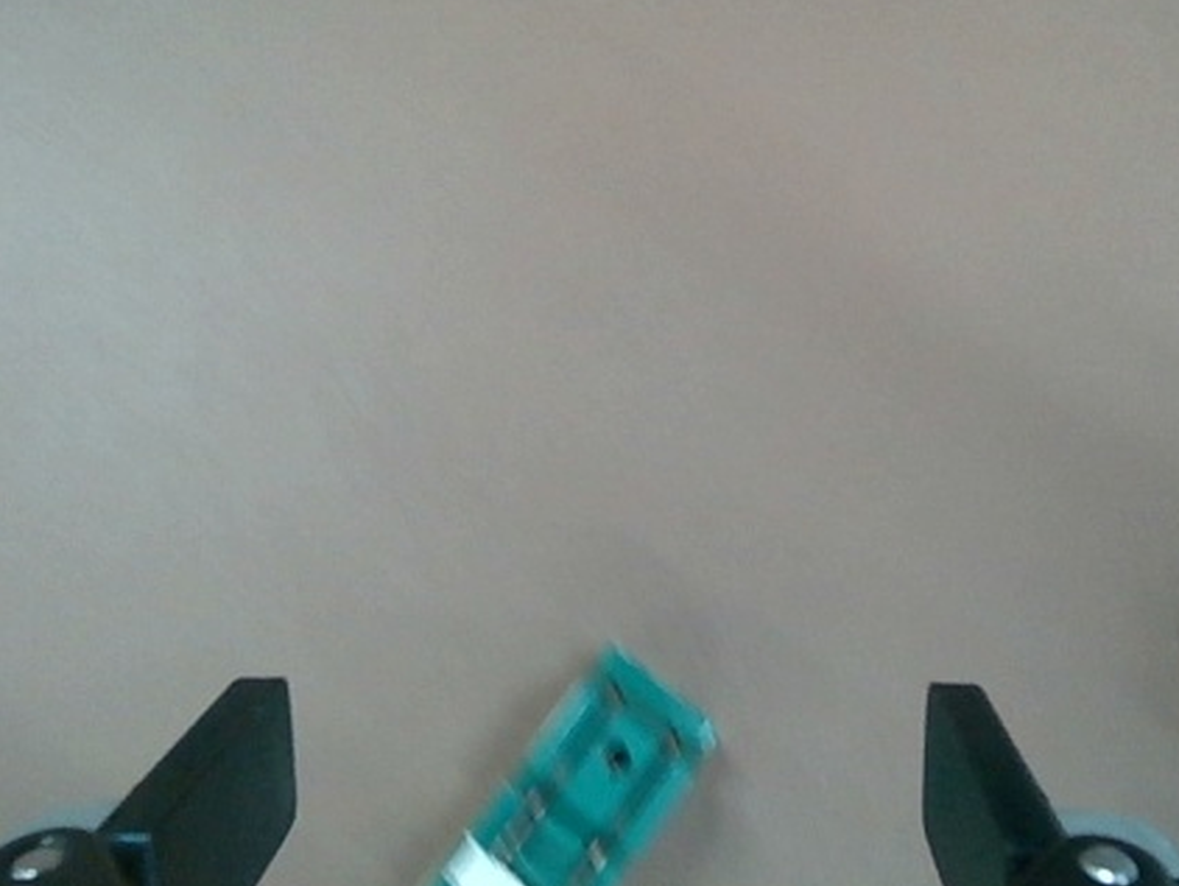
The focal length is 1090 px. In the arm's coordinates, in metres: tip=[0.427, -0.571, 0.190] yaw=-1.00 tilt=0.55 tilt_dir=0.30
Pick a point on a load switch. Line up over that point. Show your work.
Load switch: at (543, 853)
Going straight down, the gripper lands at: (557, 792)
Error right in the picture ≈ -0.003 m
Error up in the picture ≈ -0.016 m
Picture right, in the arm's axes = (cos(yaw), sin(yaw)) = (cos(-1.00), sin(-1.00)) = (0.540, -0.841)
Picture up, in the arm's axes = (-sin(yaw), cos(yaw)) = (0.841, 0.540)
Move = error right · picture right + error up · picture up = -0.003 · (0.540, -0.841) + (-0.016) · (0.841, 0.540) = (-0.015, -0.006) m
New position = tip + move = (0.427, -0.571) + (-0.015, -0.006) = (0.412, -0.577) m
Distance to move = √((-0.015)² + (-0.006)²) = 0.016 m
Lined up already (within 0.02 m)? 0.016 < 0.02, so yes
